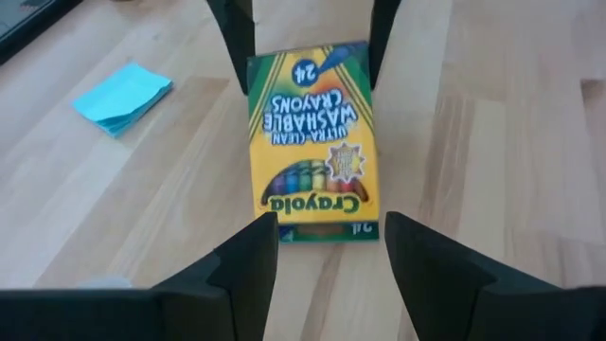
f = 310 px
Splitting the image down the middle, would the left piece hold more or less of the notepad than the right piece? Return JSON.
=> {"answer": "more"}
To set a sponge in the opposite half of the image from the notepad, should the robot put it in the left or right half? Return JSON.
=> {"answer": "right"}
